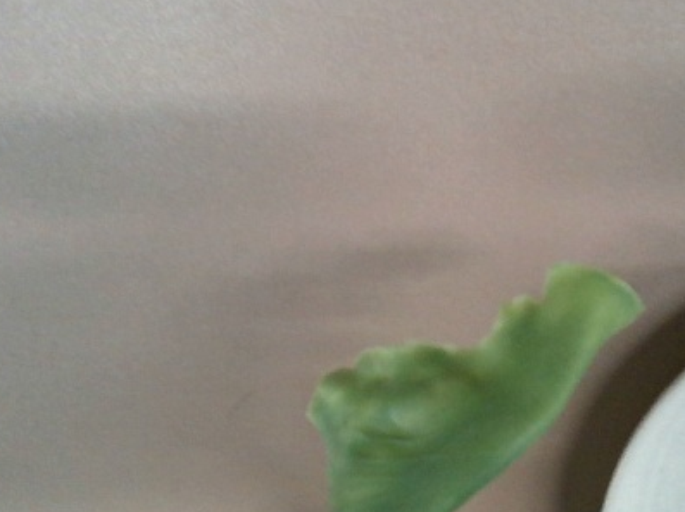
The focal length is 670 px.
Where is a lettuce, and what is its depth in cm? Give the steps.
Pixel: (425, 421)
Endpoints: (330, 497), (587, 269)
Span in pixels = √((587 - 330)² + (497 - 269)²) = 344 px
Actual span ≈ 6.6 cm
Distance = focal length · actual span / span in pixels = 670 · 6.6 / 344 = 12.9 cm
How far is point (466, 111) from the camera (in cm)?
20.2
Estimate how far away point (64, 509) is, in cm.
26.9
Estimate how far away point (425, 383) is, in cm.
12.4
